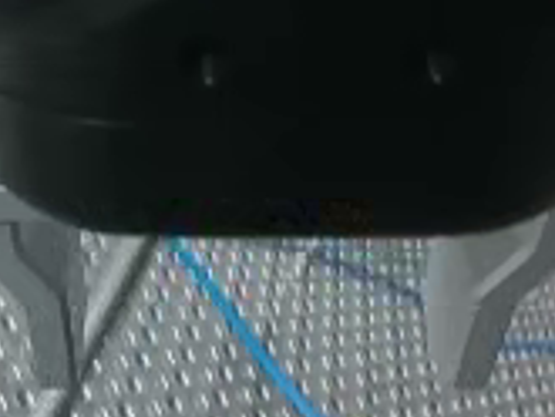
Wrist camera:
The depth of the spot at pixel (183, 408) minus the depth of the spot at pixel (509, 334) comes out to -23.5 centimetres.
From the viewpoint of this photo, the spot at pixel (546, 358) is 67.0 centimetres away.
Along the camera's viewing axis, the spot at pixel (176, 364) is 46.1 centimetres out.
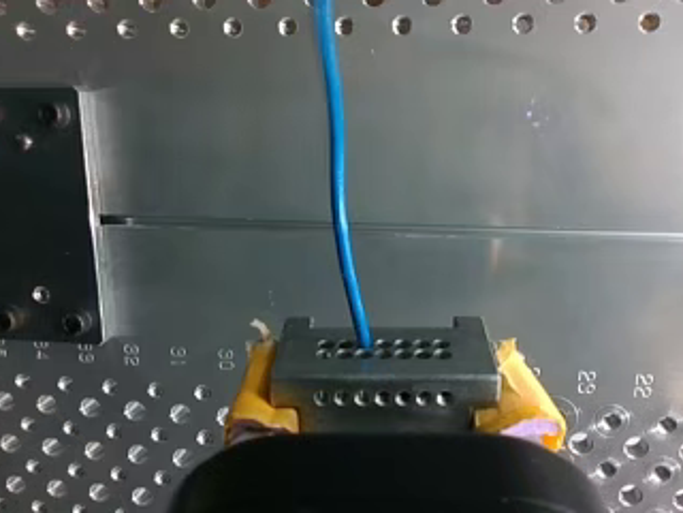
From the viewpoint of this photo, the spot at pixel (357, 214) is 23.7 centimetres away.
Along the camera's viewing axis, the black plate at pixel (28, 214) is 25.8 centimetres out.
